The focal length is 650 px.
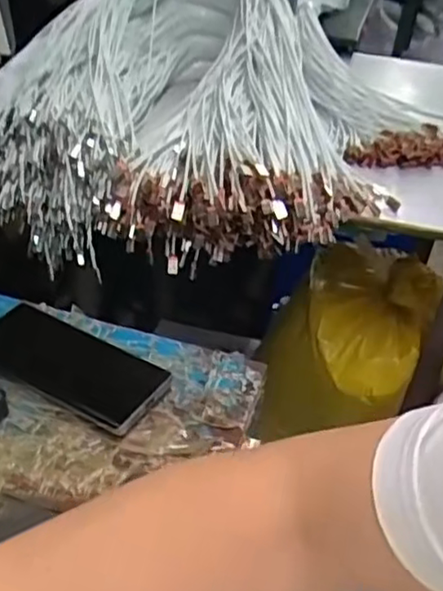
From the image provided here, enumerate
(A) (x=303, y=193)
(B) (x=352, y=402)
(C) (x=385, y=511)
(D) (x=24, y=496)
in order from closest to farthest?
(C) (x=385, y=511), (D) (x=24, y=496), (A) (x=303, y=193), (B) (x=352, y=402)

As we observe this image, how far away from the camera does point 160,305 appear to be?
178.4cm

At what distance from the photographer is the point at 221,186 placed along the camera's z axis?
73.8cm

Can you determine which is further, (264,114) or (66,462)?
(264,114)

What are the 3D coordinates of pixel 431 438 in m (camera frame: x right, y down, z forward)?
(0.091, 0.062, 0.277)

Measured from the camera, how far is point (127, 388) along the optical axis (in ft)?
1.620

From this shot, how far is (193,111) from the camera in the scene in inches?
32.58

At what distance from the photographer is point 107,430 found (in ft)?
1.543

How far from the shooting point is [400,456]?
0.910 ft

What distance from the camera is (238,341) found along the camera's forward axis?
5.349 feet

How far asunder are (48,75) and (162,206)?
255 millimetres

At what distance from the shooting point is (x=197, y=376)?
527mm

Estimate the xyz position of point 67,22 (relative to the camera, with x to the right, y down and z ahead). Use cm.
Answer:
(-20.5, -36.0, 90.5)

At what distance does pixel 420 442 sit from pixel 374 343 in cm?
76.6

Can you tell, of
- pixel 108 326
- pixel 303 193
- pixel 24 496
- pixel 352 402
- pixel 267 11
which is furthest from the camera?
pixel 352 402

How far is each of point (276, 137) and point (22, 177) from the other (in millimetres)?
305

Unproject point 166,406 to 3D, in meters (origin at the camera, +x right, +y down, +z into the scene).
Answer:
(-0.043, 0.086, 0.496)

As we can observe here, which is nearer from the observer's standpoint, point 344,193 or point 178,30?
point 344,193

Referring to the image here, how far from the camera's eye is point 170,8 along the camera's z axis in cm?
106.9

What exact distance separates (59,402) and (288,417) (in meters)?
0.642

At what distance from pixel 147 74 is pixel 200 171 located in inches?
11.15

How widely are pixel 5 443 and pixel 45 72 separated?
1.890 ft
